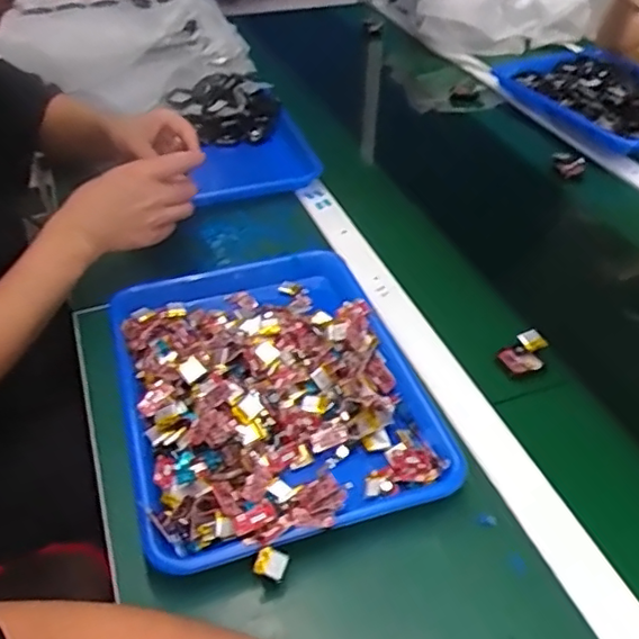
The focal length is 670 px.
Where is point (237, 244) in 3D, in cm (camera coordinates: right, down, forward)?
(-9.5, -8.7, 78.0)

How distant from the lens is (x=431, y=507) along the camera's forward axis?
19.80 inches

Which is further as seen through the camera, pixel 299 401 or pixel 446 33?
pixel 446 33

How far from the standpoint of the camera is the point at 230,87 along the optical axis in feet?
3.297

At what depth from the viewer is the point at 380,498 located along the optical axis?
498 mm

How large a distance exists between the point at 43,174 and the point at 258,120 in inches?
12.13

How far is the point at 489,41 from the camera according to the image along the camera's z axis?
3.887ft

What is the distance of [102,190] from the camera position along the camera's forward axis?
628mm

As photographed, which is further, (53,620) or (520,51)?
(520,51)

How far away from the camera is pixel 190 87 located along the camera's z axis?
1.029m

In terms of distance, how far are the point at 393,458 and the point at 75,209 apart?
1.217 feet

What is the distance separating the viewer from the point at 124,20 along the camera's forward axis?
1041 millimetres

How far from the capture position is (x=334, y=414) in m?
0.548

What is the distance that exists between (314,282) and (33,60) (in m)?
0.547

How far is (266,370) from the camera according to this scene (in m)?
0.568

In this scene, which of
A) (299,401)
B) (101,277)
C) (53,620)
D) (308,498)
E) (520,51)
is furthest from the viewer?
(520,51)

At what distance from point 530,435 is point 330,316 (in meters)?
0.211

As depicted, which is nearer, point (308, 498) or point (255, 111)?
point (308, 498)

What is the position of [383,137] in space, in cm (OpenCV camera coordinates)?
(13.6, -38.8, 142.6)

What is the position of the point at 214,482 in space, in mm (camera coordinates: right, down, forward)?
(-80, 123, 507)

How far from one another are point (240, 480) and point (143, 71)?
0.734 m

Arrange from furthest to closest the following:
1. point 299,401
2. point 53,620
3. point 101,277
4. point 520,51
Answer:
1. point 520,51
2. point 101,277
3. point 299,401
4. point 53,620

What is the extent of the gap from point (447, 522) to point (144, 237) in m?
0.390
